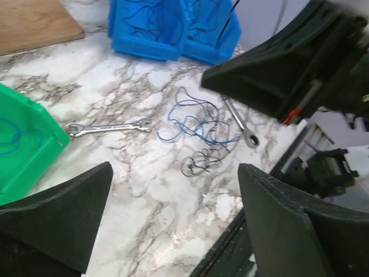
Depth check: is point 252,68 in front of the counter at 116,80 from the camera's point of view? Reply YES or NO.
YES

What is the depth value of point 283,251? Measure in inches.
Point 283,251 sits about 3.4 in away.

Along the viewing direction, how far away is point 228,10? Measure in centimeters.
Roughly 61.3 cm.

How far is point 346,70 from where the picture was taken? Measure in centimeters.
That's 17.5 cm.

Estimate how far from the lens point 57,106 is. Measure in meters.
Estimated at 0.381 m.

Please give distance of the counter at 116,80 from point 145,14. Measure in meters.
Roughly 0.251 m in a straight line.

